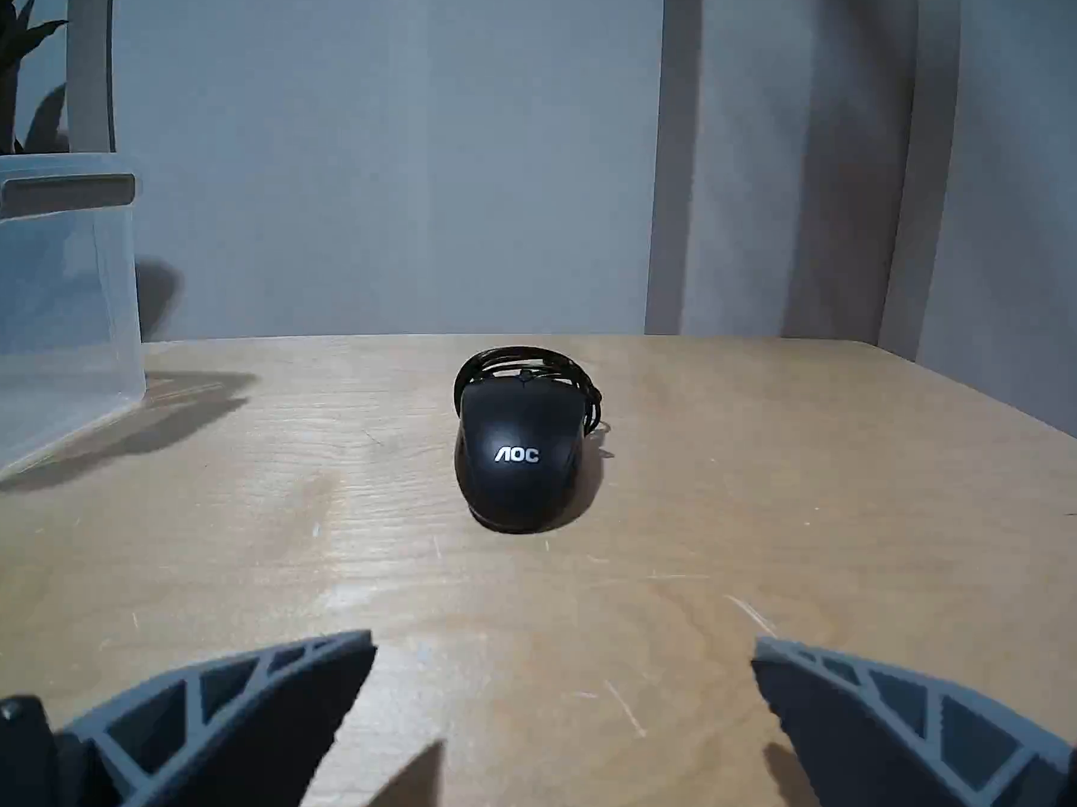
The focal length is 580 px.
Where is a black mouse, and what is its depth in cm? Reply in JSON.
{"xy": [525, 402], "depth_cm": 25.3}
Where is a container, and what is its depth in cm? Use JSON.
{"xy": [15, 234], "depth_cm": 24.1}
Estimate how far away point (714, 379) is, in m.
0.450
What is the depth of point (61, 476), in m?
0.269
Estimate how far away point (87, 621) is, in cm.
17.1
